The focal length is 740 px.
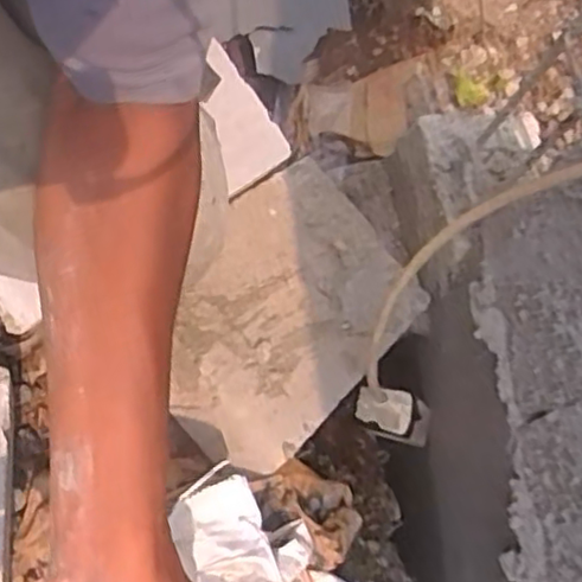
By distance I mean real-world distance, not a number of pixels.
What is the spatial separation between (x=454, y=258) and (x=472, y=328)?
0.260 ft

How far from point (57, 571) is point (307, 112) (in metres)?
0.648

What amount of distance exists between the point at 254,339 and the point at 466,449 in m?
0.230

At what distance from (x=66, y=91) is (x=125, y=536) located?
0.713ft

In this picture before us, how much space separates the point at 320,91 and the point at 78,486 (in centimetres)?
66.4

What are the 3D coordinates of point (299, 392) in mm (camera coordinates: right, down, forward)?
(4, 80, 623)

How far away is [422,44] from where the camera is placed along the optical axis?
925 mm

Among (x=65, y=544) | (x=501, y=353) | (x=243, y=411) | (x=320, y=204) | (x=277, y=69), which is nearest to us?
(x=65, y=544)

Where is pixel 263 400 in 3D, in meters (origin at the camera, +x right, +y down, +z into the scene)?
(-0.024, 0.083, 0.601)

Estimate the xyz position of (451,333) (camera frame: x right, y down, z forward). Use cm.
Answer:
(14.9, 3.7, 75.7)

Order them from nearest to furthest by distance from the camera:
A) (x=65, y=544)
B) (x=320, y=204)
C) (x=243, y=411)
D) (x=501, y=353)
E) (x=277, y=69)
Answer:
(x=65, y=544)
(x=243, y=411)
(x=501, y=353)
(x=320, y=204)
(x=277, y=69)

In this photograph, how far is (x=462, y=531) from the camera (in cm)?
73.7

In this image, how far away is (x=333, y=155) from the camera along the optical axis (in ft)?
2.861

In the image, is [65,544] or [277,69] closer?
[65,544]

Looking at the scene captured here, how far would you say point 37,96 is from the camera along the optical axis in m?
0.400

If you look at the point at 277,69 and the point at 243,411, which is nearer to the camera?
the point at 243,411

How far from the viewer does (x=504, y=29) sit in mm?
907

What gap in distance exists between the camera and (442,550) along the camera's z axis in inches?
30.77

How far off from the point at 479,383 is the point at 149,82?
0.457 metres

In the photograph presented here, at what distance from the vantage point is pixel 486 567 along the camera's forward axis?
69.0 centimetres

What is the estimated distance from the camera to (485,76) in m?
0.908

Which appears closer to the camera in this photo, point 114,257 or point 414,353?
point 114,257

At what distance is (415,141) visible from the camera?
0.783 m
